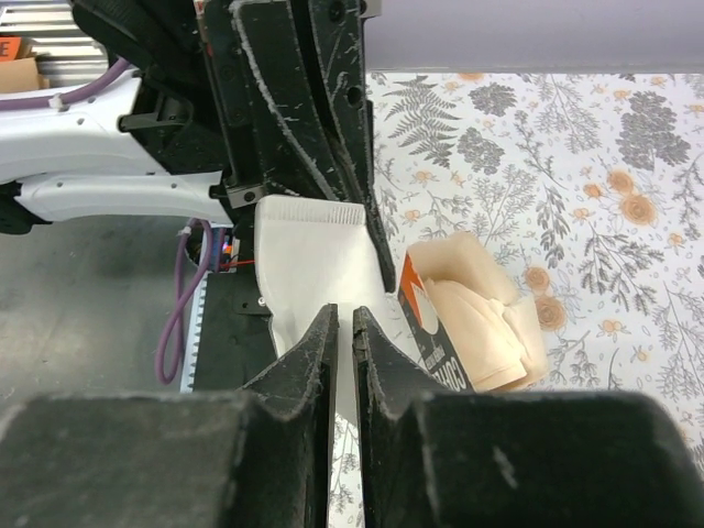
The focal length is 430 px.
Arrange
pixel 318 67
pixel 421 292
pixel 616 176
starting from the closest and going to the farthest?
pixel 318 67 < pixel 421 292 < pixel 616 176

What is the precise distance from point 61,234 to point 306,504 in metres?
0.579

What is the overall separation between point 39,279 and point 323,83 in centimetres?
49.2

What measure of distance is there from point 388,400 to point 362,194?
11.5 cm

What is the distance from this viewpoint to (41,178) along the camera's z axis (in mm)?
384

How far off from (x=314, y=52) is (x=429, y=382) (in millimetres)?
144

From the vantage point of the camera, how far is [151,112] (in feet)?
1.000

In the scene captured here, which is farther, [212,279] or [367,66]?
[367,66]

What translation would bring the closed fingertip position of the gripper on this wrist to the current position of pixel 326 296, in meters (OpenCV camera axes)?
(-0.007, -0.006, 0.013)

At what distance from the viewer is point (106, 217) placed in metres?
0.530

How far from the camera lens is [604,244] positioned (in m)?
0.497

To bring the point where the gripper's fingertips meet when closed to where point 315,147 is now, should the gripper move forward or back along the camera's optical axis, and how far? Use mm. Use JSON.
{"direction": "forward", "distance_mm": 24}

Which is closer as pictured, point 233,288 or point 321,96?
point 321,96

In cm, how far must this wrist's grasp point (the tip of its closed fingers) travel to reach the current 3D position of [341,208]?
4.5

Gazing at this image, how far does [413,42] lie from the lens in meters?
0.624

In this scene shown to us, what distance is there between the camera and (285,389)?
0.264 ft

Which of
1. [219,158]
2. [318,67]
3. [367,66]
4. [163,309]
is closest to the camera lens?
[318,67]

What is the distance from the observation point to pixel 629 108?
56.9 centimetres

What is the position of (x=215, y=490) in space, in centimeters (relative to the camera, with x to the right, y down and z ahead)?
(-0.9, 1.6, 3.0)

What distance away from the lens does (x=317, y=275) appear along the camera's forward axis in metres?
0.165

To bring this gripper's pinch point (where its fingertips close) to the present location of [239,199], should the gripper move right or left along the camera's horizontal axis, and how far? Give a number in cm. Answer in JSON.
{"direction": "left", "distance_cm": 5.5}

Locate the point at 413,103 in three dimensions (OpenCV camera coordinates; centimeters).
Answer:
(8.6, -22.0, 58.5)

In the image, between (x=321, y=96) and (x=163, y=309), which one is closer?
(x=321, y=96)

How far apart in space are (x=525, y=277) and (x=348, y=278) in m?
0.377

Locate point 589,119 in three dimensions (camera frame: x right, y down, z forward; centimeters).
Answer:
(31.6, -19.3, 56.4)

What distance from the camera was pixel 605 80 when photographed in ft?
1.930

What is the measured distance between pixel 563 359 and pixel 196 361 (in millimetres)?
389
